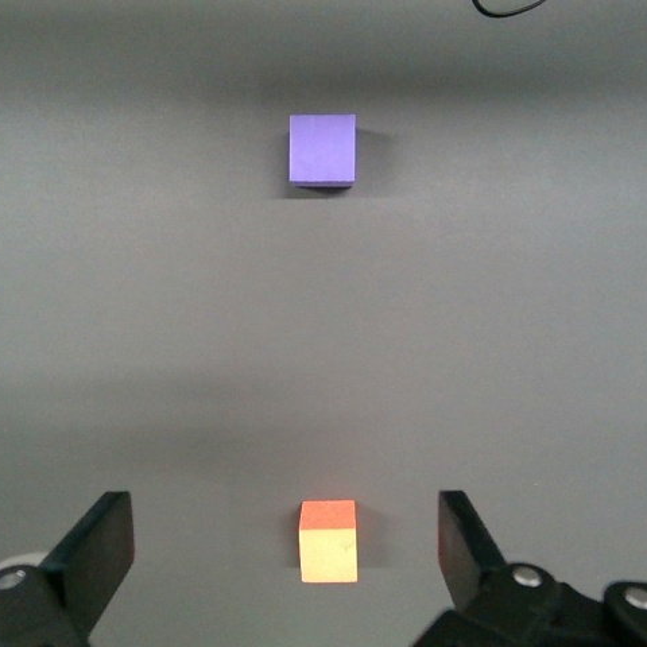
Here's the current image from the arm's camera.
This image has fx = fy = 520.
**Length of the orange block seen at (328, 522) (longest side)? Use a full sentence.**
The estimated length of the orange block seen at (328, 522) is 84 millimetres.

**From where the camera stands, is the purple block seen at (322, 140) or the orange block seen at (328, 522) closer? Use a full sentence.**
Comparing the purple block seen at (322, 140) and the orange block seen at (328, 522), the smaller distance from the camera belongs to the purple block.

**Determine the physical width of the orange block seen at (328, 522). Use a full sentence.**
The orange block seen at (328, 522) is approximately 58 millimetres in width.

